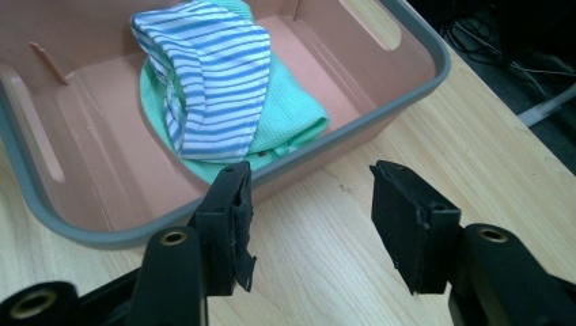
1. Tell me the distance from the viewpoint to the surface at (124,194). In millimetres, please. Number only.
211
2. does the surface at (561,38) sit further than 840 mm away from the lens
Yes
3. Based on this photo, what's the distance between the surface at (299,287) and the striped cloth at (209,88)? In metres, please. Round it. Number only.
0.17
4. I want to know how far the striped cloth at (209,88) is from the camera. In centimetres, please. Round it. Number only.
24
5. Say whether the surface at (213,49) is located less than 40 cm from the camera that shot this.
Yes
